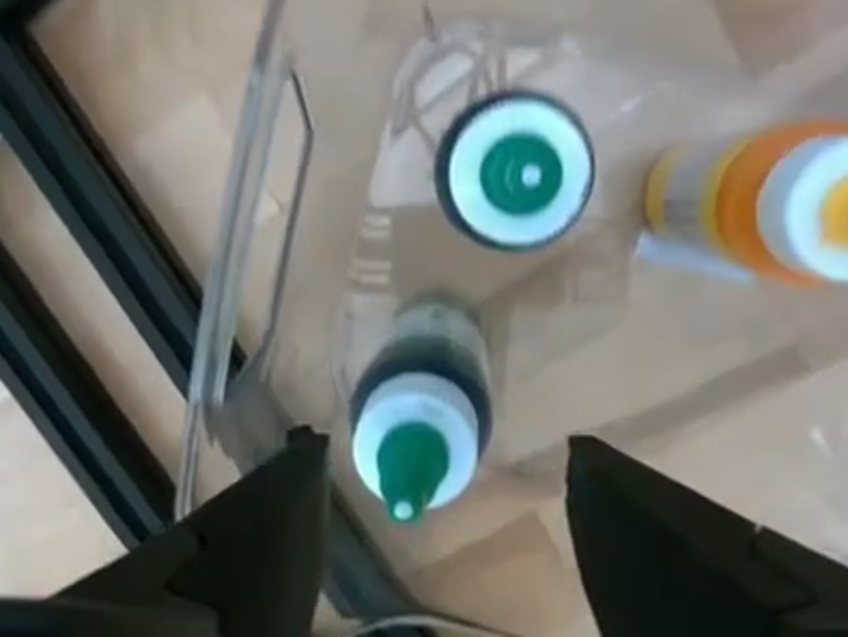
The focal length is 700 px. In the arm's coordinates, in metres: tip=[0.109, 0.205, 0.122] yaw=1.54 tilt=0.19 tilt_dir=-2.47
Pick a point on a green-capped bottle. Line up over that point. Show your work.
Green-capped bottle: pixel (416, 427)
Spot straight below the gripper: (450, 411)
Gap right in the picture ~ -0.007 m
Gap up in the picture ~ -0.002 m
Picture right, in the arm's axes = (cos(yaw), sin(yaw)) = (cos(1.54), sin(1.54)) = (0.031, 1.000)
Picture up, in the arm's axes = (-sin(yaw), cos(yaw)) = (-1.000, 0.031)
Move = gap right * picture right + gap up * picture up = -0.007 * (0.031, 1.000) + (-0.002) * (-1.000, 0.031) = (0.002, -0.007) m
Target = tip + move = (0.109, 0.205) + (0.002, -0.007) = (0.111, 0.198) m
Distance to move = sqrt(0.002**2 + (-0.007)**2) = 0.007 m
Lined up before moving (within 0.02 m)? 0.007 < 0.02, so yes
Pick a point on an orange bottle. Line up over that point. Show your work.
Orange bottle: pixel (806, 207)
Spot straight below the gripper: (450, 411)
Gap right in the picture ~ 0.066 m
Gap up in the picture ~ 0.040 m
Picture right, in the arm's axes = (cos(yaw), sin(yaw)) = (cos(1.54), sin(1.54)) = (0.031, 1.000)
Picture up, in the arm's axes = (-sin(yaw), cos(yaw)) = (-1.000, 0.031)
Move = gap right * picture right + gap up * picture up = 0.066 * (0.031, 1.000) + 0.040 * (-1.000, 0.031) = (-0.038, 0.067) m
Target = tip + move = (0.109, 0.205) + (-0.038, 0.067) = (0.071, 0.272) m
Distance to move = sqrt((-0.038)**2 + 0.067**2) = 0.077 m
Lined up before moving (within 0.02 m)? 0.077 >= 0.02, so no
